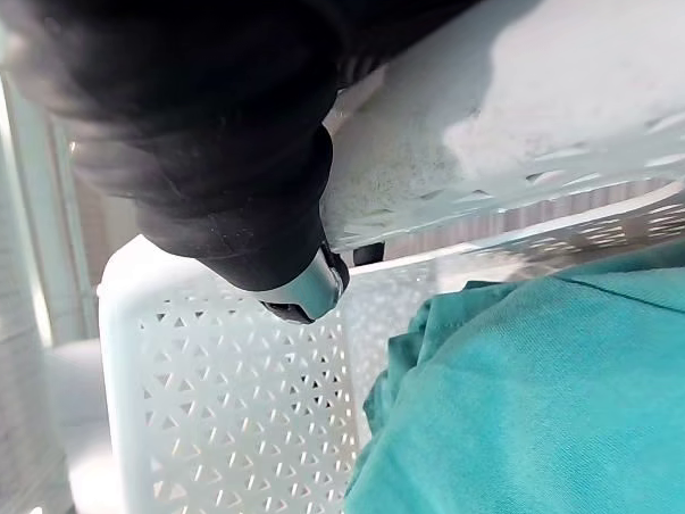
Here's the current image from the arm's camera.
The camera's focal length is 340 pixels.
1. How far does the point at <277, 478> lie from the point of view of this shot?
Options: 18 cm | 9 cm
18 cm
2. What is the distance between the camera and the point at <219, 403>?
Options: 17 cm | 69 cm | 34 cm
17 cm
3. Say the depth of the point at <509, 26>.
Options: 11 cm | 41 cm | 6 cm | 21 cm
6 cm
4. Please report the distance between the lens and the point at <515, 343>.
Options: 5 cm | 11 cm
11 cm
